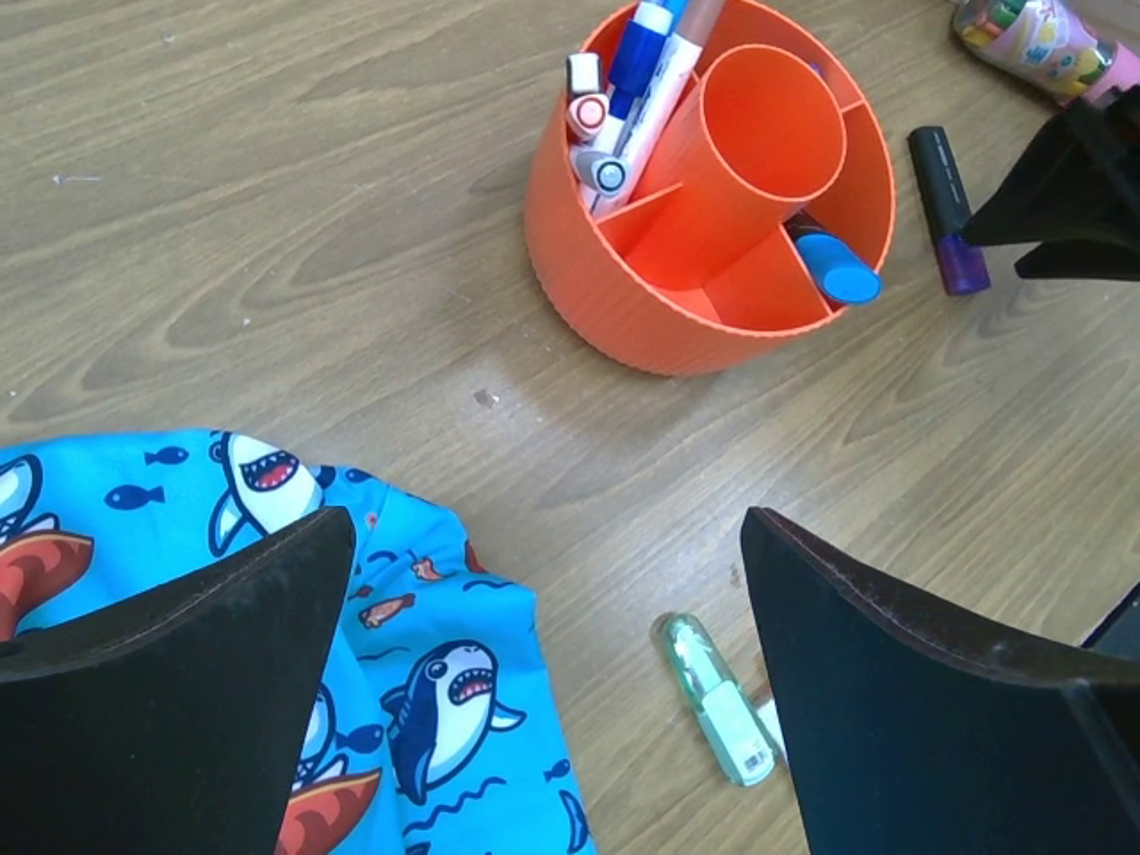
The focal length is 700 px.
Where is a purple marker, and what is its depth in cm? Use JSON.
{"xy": [944, 211], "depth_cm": 41.7}
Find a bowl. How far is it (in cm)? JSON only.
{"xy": [604, 303], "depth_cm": 28.1}
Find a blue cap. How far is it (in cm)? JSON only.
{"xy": [839, 273], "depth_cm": 26.8}
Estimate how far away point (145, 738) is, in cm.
7.9
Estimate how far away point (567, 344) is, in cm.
34.5
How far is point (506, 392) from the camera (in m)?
0.332
